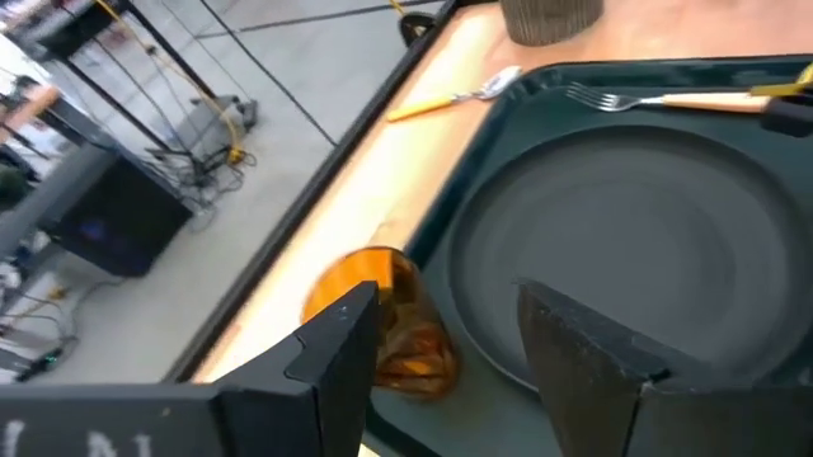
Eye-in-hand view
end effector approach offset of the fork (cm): 28
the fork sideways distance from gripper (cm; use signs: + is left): -28
